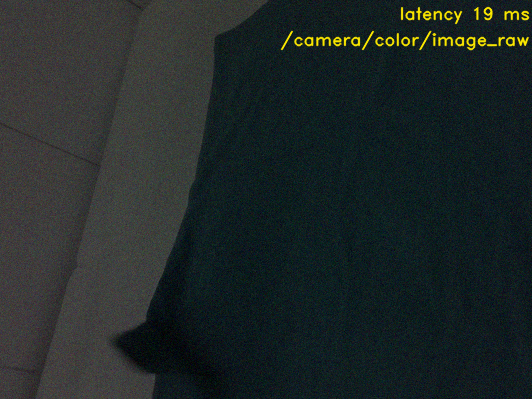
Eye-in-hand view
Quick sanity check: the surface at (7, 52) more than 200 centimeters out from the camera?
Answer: No
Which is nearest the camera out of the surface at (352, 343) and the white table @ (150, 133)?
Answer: The surface at (352, 343) is nearer the lens.
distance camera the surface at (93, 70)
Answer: Estimated at 101.3 centimeters.
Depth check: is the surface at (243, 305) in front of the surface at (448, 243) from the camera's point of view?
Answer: No
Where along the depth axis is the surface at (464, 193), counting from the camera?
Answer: 33.5 centimeters from the camera.
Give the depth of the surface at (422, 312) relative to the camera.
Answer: Depth: 32.7 centimeters.
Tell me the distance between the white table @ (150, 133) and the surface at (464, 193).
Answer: That's roughly 58.6 centimeters.
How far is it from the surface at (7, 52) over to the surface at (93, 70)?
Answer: 15.5 centimeters or so.
